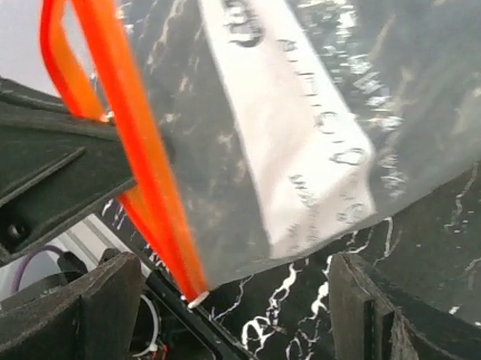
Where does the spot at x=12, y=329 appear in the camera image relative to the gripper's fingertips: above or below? Below
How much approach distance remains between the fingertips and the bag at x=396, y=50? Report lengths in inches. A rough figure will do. Around 10 inches
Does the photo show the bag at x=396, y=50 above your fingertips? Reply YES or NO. YES
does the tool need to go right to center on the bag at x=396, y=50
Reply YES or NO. YES
